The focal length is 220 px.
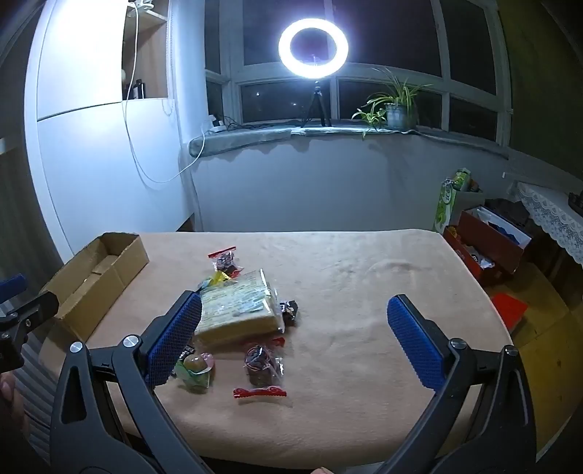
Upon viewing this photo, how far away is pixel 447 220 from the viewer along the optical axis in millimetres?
796

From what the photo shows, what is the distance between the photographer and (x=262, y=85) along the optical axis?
4.381 feet

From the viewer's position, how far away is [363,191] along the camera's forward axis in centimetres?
85.8

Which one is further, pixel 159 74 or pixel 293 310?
pixel 159 74

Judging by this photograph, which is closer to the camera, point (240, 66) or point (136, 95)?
point (136, 95)

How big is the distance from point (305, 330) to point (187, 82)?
1044 millimetres

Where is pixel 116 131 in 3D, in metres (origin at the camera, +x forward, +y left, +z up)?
(0.449, 0.504, 0.283)

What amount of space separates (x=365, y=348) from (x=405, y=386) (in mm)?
73

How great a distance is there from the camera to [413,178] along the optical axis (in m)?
0.82

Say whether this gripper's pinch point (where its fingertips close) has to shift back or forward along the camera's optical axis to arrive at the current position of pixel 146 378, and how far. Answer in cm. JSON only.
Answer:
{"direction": "back", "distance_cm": 7.9}

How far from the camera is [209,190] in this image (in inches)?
35.62

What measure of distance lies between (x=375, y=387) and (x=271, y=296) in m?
0.17

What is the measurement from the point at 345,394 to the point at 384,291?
0.18m

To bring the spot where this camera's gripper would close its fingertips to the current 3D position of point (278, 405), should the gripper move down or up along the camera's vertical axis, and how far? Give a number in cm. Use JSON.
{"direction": "down", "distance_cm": 14.7}

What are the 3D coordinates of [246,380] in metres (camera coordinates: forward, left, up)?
(0.210, 0.052, -0.169)

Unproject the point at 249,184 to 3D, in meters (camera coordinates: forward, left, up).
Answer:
(0.880, 0.175, 0.185)

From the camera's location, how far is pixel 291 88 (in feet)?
4.38

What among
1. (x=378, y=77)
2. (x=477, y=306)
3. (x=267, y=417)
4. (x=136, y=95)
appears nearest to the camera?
(x=267, y=417)

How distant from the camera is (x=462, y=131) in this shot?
50.91 inches

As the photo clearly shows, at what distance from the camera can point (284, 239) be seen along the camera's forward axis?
477mm

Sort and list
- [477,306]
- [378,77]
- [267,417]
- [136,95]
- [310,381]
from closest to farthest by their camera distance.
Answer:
[267,417], [310,381], [477,306], [136,95], [378,77]

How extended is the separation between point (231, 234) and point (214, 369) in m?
0.33

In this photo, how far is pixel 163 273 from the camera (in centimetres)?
38.4

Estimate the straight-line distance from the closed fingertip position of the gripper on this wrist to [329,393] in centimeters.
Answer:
15.6

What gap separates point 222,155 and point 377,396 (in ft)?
2.91

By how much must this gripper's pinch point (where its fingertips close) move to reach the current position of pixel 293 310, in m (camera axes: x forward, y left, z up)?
(0.160, 0.000, -0.071)

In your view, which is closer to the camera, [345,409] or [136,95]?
[345,409]
